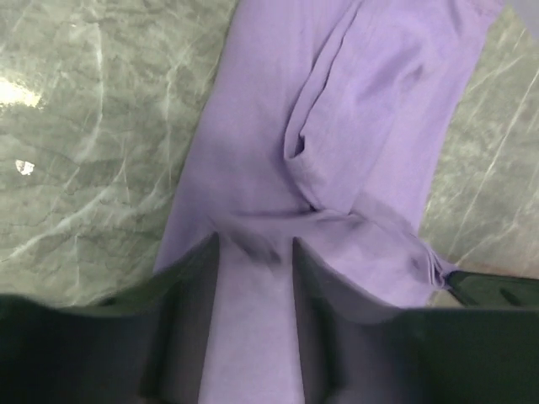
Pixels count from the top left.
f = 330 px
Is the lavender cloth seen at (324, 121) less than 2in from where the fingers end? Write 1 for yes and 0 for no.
0
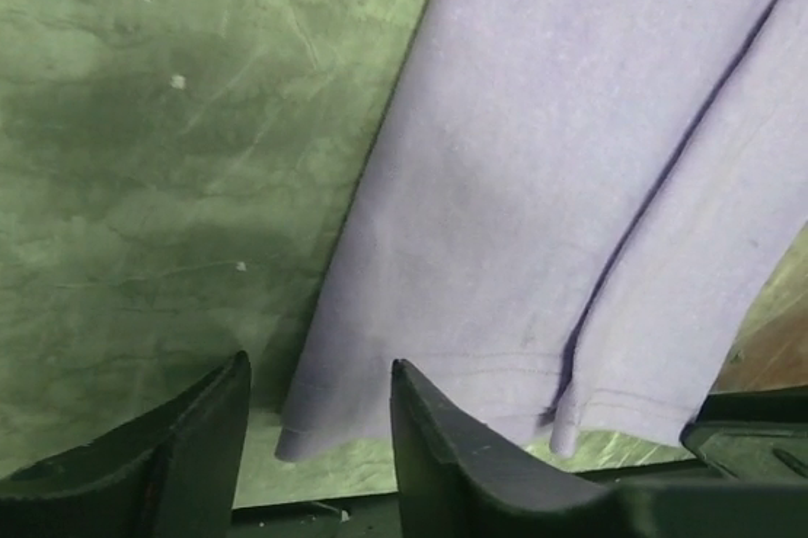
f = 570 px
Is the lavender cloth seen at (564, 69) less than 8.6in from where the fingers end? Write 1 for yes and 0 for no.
1
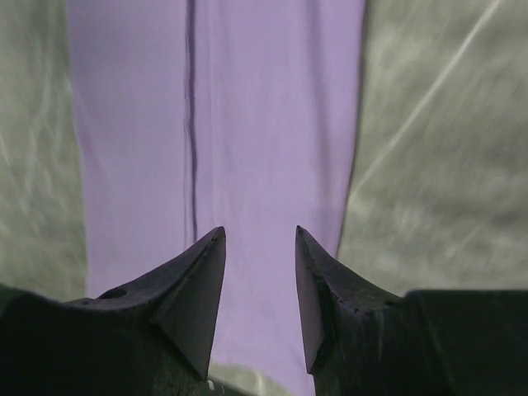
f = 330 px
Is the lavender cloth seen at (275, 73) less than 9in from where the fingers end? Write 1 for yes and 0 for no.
1
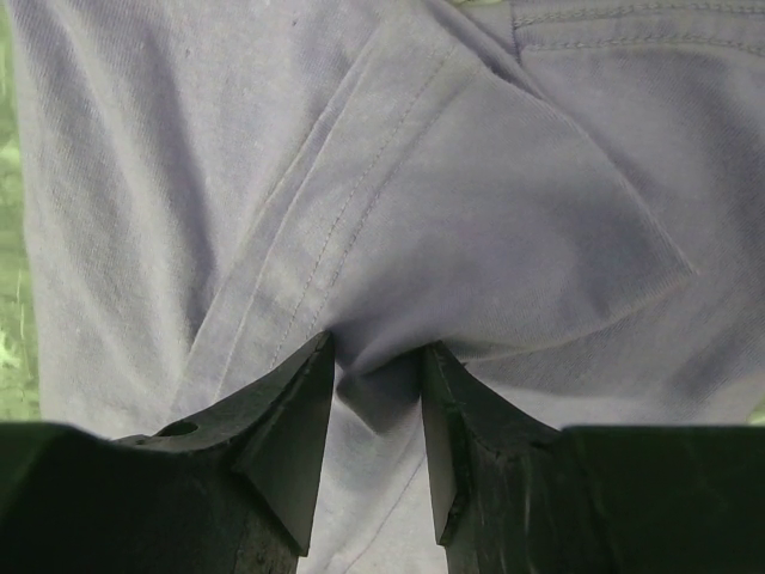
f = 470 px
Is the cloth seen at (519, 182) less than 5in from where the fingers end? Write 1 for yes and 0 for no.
1
